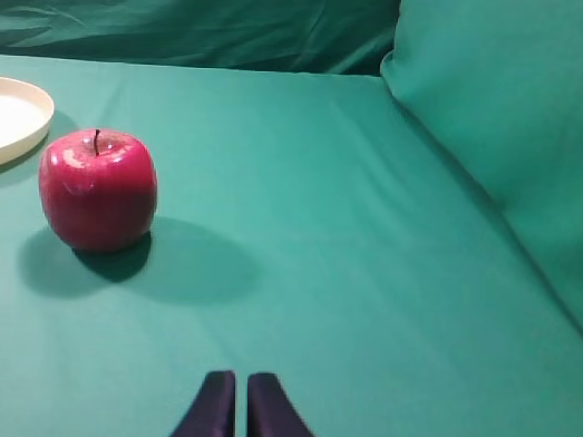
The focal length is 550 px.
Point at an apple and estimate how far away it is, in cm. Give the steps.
Location: (98, 176)
Opposite edges: (98, 129), (98, 251)
Span in the image = 251 - 129 = 122 px
Physical span: about 7.9 cm
Distance from the camera = focal length * physical span / span in the image = 550 * 7.9 / 122 = 35.6 cm
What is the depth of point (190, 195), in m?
0.438
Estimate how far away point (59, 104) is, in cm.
56.4
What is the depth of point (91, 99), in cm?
57.8
